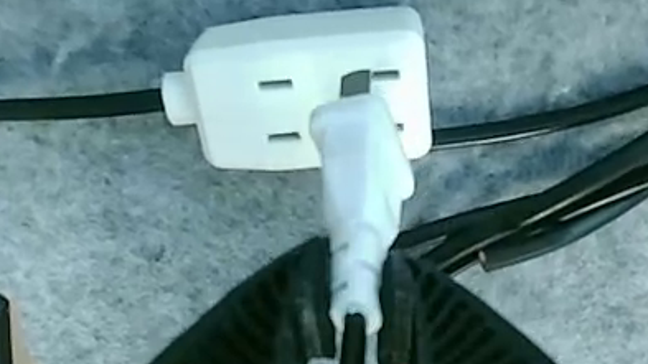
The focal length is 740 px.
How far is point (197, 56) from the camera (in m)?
0.154
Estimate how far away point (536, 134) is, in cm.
18.0
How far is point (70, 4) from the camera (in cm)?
16.8
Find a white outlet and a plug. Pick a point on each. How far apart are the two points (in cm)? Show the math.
White outlet: pixel (258, 89), depth ~ 15.7 cm
Plug: pixel (361, 172), depth ~ 13.0 cm
Difference across the image ~ 2.9 cm
Depth difference = 15.7 - 13.0 = 2.7 cm
Straight-line distance = sqrt(difference across the image**2 + depth difference**2) = sqrt(2.9**2 + 2.7**2) = 4.0 cm
